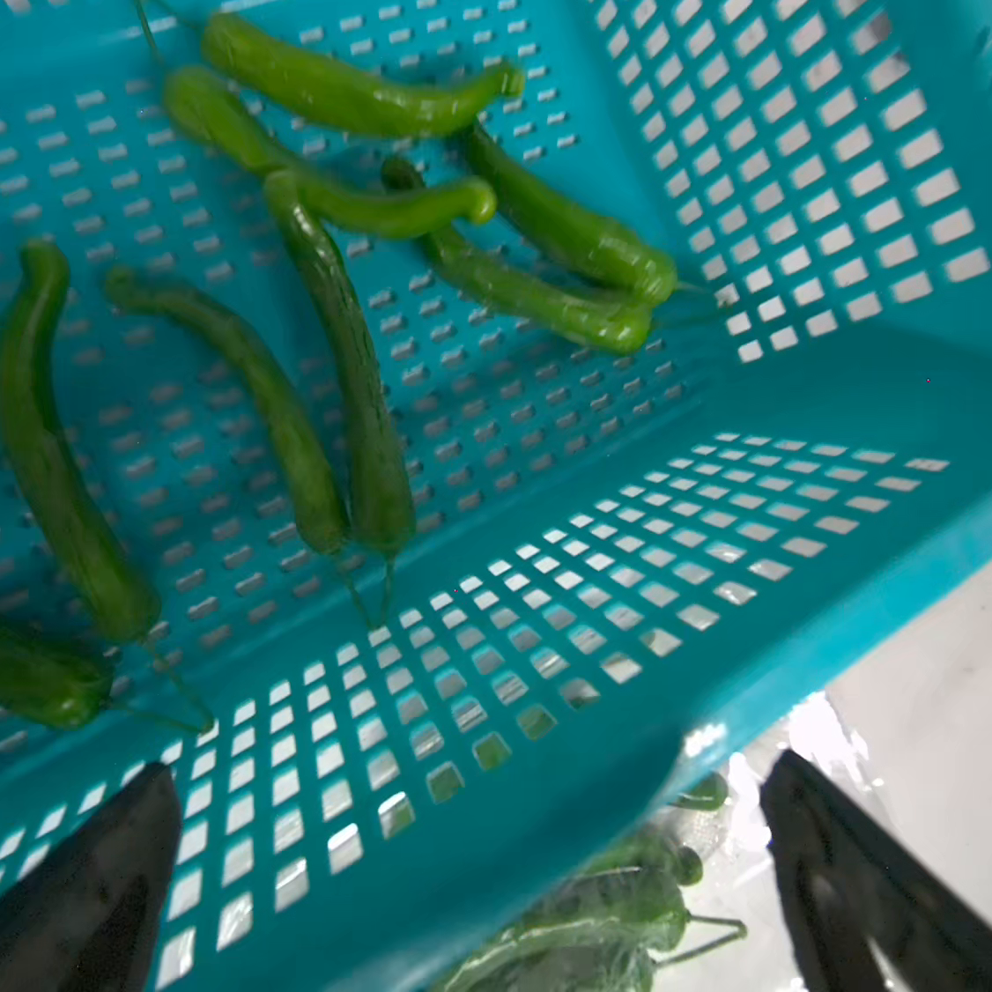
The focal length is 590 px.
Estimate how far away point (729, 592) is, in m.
0.134
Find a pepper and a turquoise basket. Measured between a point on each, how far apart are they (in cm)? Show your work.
Pepper: pixel (327, 91), depth: about 18.5 cm
Turquoise basket: pixel (697, 513), depth: about 16.7 cm
Offset across the image: about 16.3 cm
Depth offset = 18.5 - 16.7 = 1.8 cm
Distance = sqrt(offset across the image^2 + depth offset^2) = sqrt(16.3^2 + 1.8^2) = 16.4 cm
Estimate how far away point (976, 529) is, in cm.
12.3
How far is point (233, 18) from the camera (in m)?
0.182
